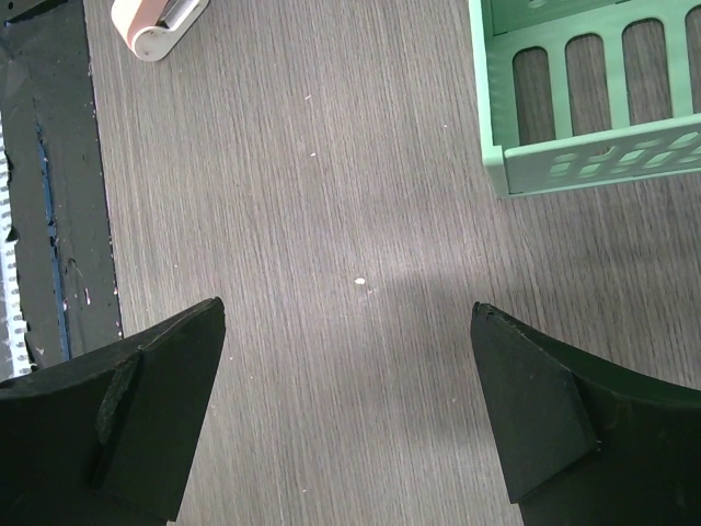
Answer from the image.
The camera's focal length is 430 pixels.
Check whether the distance from the camera to the point at x=203, y=137 exceeds 10 centimeters. Format: JSON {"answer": true}
Determine whether the point at x=664, y=228 is positioned farther from the camera than the point at x=341, y=16. Format: JSON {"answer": false}
Under 40 centimeters from the camera, the point at x=314, y=387? Format: JSON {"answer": true}
What's the distance to the point at x=398, y=176 from the camera position? Use cm. Format: JSON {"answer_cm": 23.7}
I'd like to know which is nearer the camera: the point at x=590, y=445 or the point at x=429, y=233. Format: JSON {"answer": "point at x=590, y=445"}
